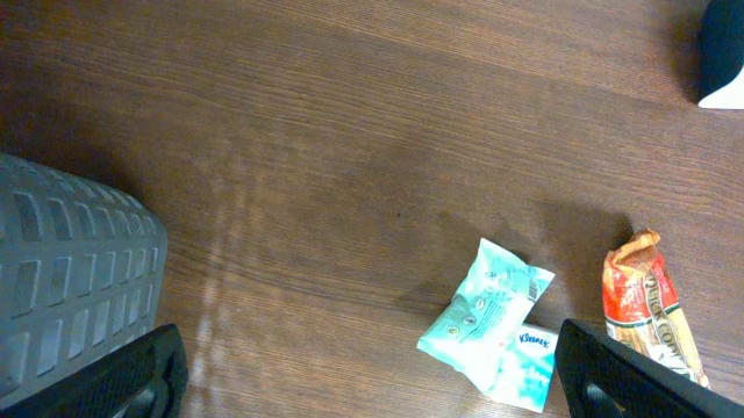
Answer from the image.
1. how far forward along the gripper's axis is the teal packet at <466, 338> relative to the finger tips
Tell me briefly.
The teal packet at <466, 338>: 0.18 metres.
2. Tell me which is closer to the gripper: the pasta package at <644, 315> or the grey slotted basket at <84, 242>. Answer in a sentence.
Closest is the grey slotted basket.
3. left or right of the gripper, the teal packet at <466, 338>? Tell me briefly.
Going by the photo, right.
